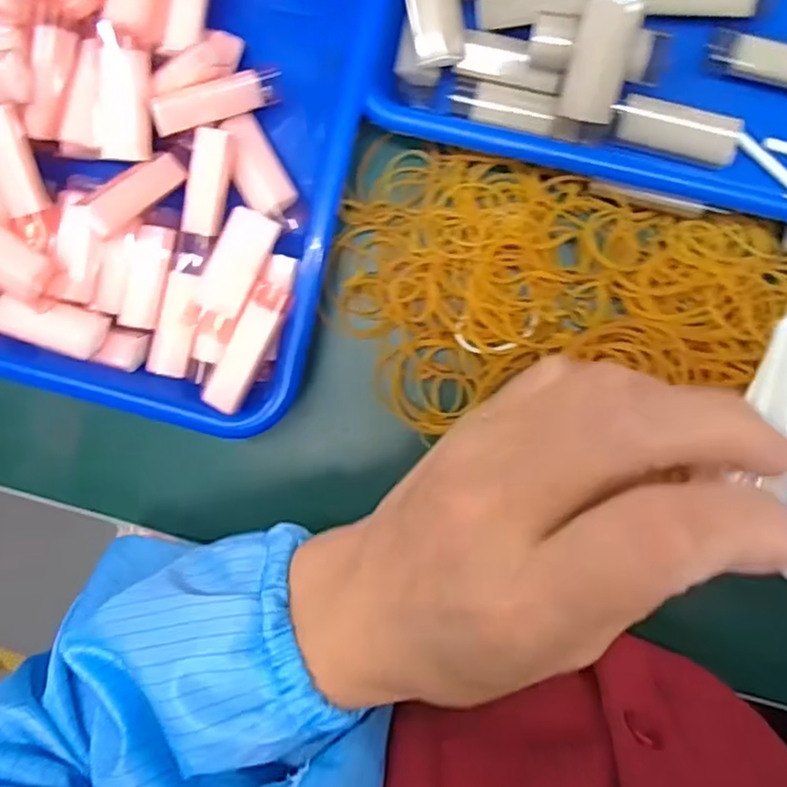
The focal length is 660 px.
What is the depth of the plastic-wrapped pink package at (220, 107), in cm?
31.3
